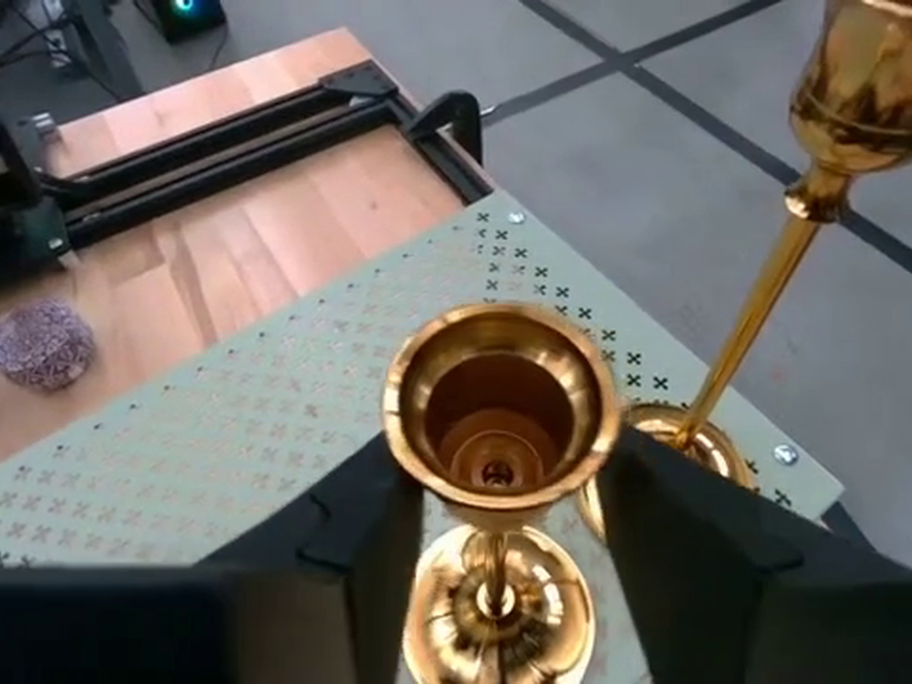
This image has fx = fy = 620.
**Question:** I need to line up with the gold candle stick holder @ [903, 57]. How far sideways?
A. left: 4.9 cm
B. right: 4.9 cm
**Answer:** B. right: 4.9 cm

